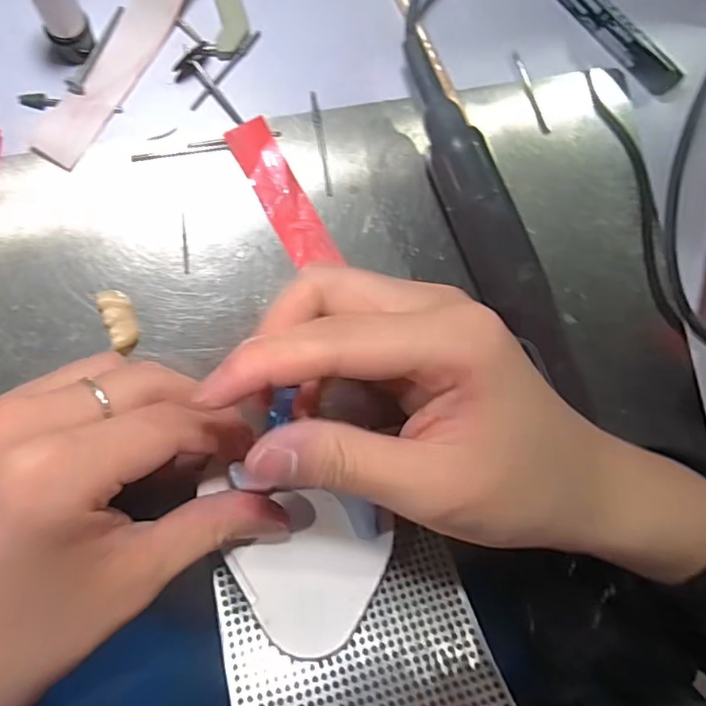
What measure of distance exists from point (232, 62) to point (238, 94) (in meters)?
0.016

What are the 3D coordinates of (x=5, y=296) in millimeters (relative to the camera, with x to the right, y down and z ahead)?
(-148, -24, 208)

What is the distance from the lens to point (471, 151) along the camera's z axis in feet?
0.770

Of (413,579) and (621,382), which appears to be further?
(621,382)

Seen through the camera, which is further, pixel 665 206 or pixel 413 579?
pixel 665 206

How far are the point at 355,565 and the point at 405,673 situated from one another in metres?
0.040

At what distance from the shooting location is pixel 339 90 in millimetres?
243

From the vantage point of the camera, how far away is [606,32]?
26.9 cm

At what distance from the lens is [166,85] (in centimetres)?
22.1

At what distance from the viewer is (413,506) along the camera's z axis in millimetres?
181

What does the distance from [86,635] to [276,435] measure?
0.284 feet

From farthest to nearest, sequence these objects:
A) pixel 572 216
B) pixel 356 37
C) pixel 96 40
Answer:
pixel 572 216, pixel 356 37, pixel 96 40

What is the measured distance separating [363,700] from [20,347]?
19.0 cm

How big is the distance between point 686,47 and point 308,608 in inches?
13.95

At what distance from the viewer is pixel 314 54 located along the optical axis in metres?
0.238

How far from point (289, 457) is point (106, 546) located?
2.51 inches

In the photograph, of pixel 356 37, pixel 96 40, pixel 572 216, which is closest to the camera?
pixel 96 40

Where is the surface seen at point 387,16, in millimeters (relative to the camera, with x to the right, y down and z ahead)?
(17, -164, 244)

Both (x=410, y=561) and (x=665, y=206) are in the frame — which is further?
(x=665, y=206)

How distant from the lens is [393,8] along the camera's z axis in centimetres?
24.4

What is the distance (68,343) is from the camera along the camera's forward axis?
218 mm

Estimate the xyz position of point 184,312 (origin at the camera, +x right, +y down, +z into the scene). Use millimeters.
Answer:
(-76, -19, 232)

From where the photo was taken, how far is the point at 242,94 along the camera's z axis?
0.228 meters
